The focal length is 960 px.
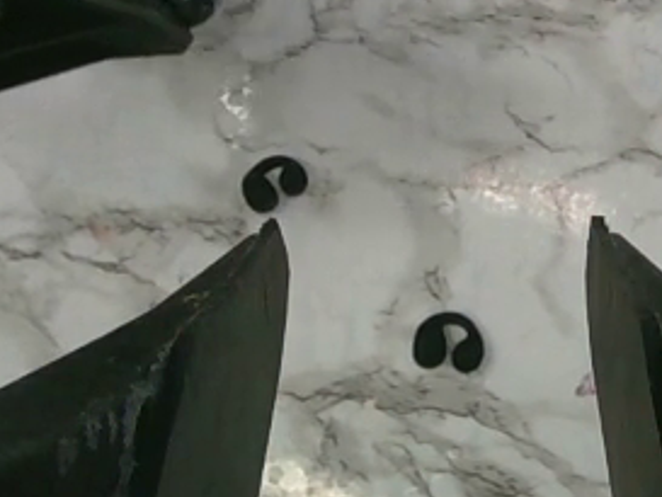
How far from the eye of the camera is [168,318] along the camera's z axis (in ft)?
0.374

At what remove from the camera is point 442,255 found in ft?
1.224

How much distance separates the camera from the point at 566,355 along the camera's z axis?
0.350 m

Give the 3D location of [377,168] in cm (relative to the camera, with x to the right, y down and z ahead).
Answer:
(1.9, -3.3, 38.8)

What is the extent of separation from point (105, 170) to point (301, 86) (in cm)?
9.7

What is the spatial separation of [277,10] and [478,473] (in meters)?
0.210

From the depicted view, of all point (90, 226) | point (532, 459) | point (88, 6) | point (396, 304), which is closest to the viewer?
point (88, 6)

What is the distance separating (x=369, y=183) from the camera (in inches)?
15.30

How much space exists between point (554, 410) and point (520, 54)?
13.9cm

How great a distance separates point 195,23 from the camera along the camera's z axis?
1.128 feet

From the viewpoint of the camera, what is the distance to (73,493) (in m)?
0.077

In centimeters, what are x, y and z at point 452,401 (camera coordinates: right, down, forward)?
(4.6, 5.7, 36.4)

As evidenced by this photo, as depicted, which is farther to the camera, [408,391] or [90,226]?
[90,226]

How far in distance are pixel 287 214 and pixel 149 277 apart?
66 millimetres

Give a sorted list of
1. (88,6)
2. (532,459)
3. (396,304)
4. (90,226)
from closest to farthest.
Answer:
(88,6)
(532,459)
(396,304)
(90,226)

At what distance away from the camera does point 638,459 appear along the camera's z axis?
4.21 inches

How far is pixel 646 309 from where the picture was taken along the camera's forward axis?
106mm

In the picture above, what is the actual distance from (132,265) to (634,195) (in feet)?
0.695

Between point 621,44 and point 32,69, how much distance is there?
0.703 feet

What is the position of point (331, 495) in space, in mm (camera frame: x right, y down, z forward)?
(1, 93, 377)

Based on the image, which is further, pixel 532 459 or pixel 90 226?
pixel 90 226

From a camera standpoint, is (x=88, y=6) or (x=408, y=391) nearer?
(x=88, y=6)

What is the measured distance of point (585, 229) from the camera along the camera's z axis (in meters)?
0.354
